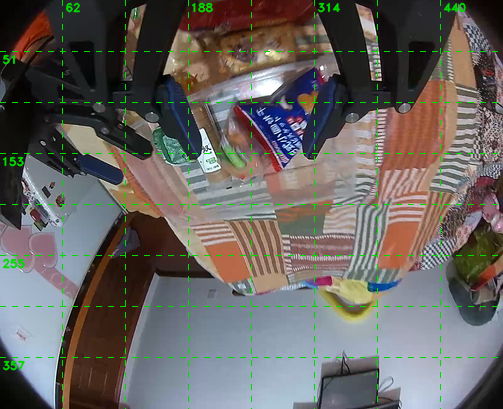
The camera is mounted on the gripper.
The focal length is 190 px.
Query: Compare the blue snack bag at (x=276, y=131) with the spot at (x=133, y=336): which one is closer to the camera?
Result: blue snack bag at (x=276, y=131)
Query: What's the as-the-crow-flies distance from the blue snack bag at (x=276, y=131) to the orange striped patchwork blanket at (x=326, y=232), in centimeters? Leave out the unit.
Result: 35.3
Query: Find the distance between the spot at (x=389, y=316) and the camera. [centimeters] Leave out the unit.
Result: 95.7
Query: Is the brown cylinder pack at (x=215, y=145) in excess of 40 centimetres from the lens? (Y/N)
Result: N
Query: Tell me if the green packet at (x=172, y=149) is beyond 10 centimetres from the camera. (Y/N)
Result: Y
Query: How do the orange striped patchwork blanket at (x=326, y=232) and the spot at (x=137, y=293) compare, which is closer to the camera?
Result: orange striped patchwork blanket at (x=326, y=232)
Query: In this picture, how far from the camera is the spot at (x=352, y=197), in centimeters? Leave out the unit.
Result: 33.9
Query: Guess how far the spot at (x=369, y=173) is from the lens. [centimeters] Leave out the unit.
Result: 27.5
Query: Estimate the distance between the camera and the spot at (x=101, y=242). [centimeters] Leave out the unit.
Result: 99.1
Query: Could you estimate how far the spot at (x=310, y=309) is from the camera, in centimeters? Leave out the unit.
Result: 128.4
